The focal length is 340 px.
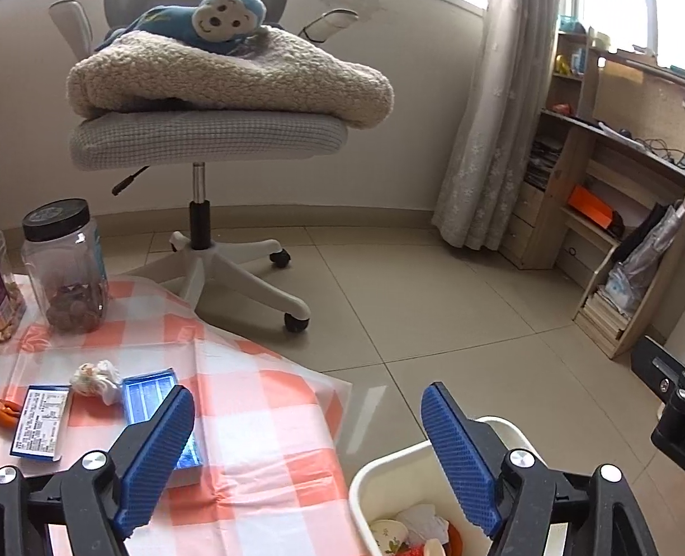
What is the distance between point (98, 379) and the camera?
0.882ft

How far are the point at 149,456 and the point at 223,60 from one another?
1.678ft

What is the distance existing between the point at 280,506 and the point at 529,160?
5.029ft

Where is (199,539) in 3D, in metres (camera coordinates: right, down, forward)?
(-0.109, 0.207, 0.197)

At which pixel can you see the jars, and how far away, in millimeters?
(64, 266), 308 millimeters

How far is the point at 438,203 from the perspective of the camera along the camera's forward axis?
4.672 ft

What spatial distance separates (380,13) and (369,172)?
67.4cm

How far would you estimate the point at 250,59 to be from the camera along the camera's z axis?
19.13 inches

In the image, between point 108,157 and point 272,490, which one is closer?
point 272,490

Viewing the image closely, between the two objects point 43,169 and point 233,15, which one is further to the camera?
point 43,169

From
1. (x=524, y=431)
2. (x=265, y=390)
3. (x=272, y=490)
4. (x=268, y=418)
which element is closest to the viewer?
(x=272, y=490)

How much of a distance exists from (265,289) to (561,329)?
3.398 ft

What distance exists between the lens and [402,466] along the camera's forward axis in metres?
0.311

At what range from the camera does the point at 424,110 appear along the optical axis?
129.4 centimetres

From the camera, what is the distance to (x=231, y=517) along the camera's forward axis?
0.221 m

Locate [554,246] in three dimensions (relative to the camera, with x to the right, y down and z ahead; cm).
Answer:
(102.4, -16.7, 143.2)

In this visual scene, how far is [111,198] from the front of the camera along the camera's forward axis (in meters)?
1.040

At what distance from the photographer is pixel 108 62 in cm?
32.8
